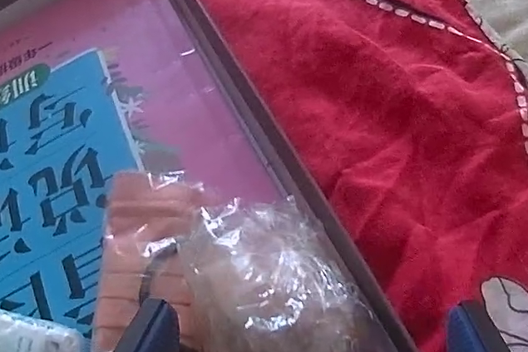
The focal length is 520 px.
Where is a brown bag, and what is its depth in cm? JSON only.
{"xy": [278, 311], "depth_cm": 14.2}
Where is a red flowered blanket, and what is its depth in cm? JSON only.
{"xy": [328, 20], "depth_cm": 24.6}
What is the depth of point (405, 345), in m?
0.146
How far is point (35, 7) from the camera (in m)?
0.279
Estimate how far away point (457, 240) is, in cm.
19.4
